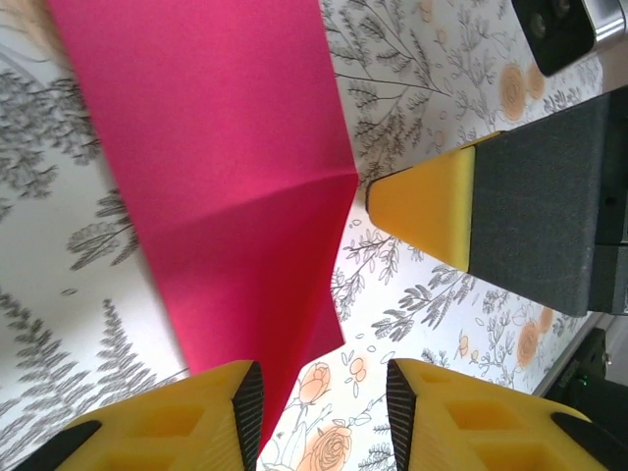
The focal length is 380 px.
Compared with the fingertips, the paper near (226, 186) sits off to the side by three centimetres left.
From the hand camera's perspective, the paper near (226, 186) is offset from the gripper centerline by three centimetres up.
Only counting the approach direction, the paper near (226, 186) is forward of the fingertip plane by six centimetres.
